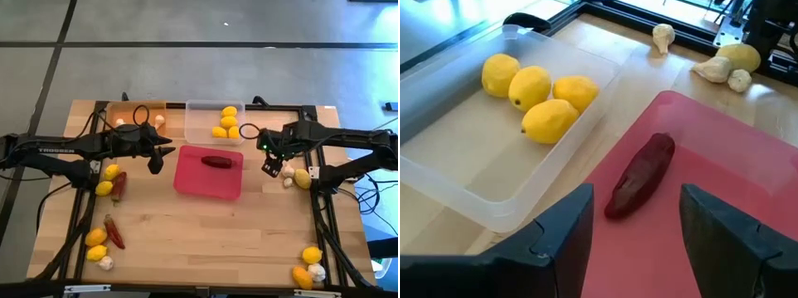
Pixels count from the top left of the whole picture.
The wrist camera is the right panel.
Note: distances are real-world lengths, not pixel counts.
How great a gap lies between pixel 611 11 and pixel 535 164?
41.6 cm

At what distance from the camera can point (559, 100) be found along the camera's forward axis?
0.365m

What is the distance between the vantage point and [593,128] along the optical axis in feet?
1.318

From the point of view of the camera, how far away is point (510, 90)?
388 millimetres

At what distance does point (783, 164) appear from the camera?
0.342m

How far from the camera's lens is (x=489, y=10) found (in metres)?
2.379

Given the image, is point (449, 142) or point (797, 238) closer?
point (797, 238)

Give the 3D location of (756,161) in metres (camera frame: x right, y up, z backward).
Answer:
(0.190, -0.015, -0.361)

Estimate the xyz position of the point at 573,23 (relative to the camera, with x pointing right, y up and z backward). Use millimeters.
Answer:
(-50, 251, -603)

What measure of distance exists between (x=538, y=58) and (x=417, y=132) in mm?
193

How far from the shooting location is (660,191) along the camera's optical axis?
35.0 centimetres

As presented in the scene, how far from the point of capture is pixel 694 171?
37.7 cm

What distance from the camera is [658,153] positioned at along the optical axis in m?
0.344

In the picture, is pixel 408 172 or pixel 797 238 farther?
pixel 408 172

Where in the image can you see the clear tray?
(408, 151)

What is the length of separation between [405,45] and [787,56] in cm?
211.9

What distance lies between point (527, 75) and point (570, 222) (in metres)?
0.347

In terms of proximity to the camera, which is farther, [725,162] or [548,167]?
[725,162]
